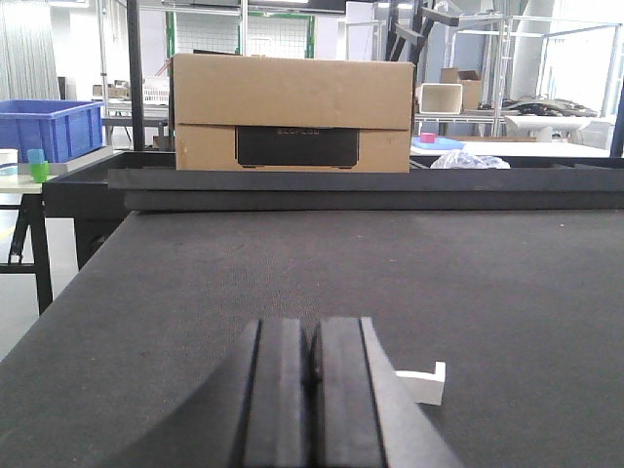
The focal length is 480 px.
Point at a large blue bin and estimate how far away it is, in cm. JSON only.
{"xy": [63, 127], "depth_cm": 141.2}
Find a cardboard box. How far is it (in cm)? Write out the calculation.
Position in the image: (250, 112)
Edge pixels: (176, 112), (411, 114)
Apparent size = sqrt((411 - 176)^2 + (114 - 112)^2) = 235 px
Real size: about 45.3 cm
Distance = focal length * real size / apparent size = 480 * 45.3 / 235 = 92.5 cm
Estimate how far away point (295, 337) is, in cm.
9.8
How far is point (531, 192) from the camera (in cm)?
98.4
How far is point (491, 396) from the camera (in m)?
0.391
